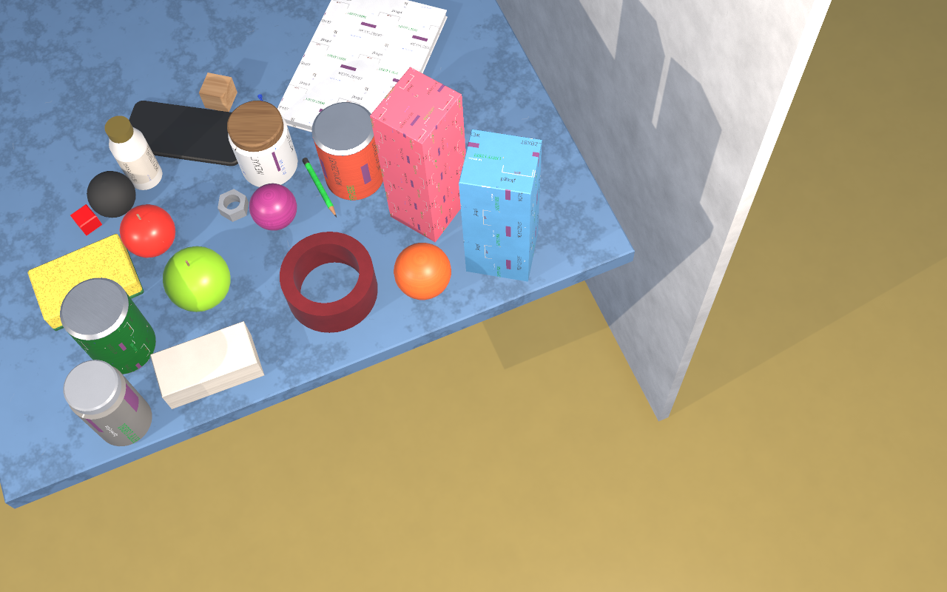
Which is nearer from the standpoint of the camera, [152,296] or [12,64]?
[152,296]

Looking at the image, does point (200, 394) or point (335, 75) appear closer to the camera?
point (200, 394)

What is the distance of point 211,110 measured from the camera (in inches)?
55.68

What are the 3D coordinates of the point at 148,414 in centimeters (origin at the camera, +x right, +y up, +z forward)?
(-36.2, -13.1, 122.8)

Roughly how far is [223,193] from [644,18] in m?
0.56

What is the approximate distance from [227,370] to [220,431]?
84.8cm

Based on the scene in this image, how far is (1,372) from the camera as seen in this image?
1277mm

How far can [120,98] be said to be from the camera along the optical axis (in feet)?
4.72

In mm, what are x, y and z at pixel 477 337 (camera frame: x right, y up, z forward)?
(8, -78, 2097)

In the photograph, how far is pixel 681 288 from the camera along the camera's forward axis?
1.61 meters

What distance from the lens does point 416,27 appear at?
4.767 ft

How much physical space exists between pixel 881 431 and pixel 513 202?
115.0cm

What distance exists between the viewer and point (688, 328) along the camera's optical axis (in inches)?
65.01

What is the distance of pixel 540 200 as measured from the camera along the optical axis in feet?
4.44

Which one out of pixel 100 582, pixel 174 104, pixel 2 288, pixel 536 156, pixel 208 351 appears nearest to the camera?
pixel 536 156

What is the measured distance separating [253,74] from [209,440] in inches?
32.55

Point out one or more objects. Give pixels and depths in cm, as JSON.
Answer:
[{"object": "block", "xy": [206, 365], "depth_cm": 122.8}]

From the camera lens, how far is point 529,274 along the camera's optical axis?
4.276 ft
